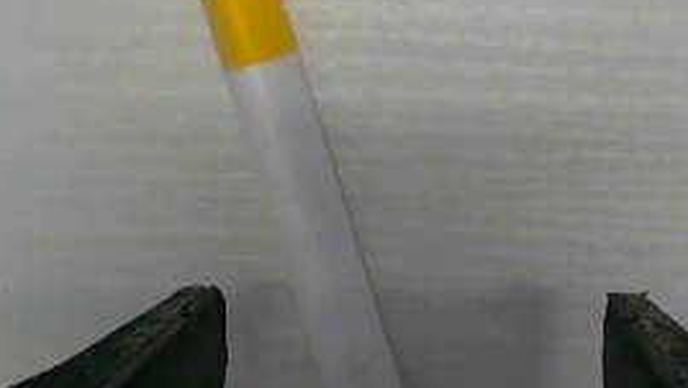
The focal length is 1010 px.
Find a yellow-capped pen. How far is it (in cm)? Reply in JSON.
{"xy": [299, 178], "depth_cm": 17.4}
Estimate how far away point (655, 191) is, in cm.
18.0
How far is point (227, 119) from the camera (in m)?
0.17
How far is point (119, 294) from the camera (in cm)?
18.1
